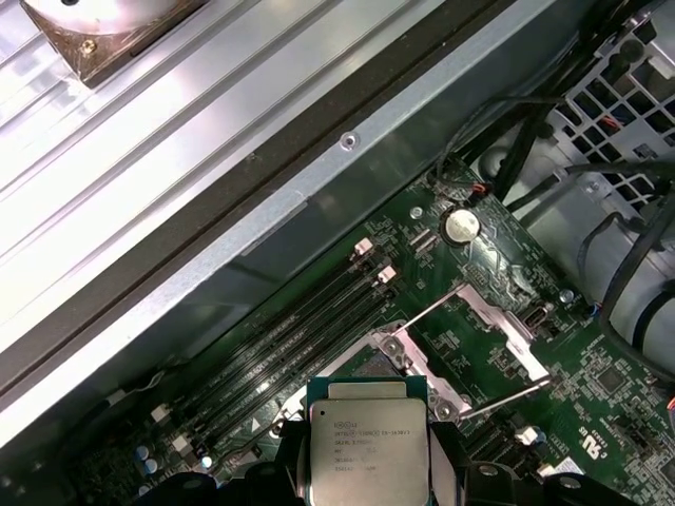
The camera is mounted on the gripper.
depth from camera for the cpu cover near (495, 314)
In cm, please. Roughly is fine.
About 20 cm from the camera.
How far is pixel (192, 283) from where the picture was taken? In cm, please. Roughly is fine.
10 cm.
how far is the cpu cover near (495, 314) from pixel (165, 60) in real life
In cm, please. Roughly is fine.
Roughly 27 cm in a straight line.
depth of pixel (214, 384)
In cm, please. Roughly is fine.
Pixel (214, 384) sits about 25 cm away.
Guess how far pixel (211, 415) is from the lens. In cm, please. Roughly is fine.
Looks like 24 cm.
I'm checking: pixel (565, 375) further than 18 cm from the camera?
yes
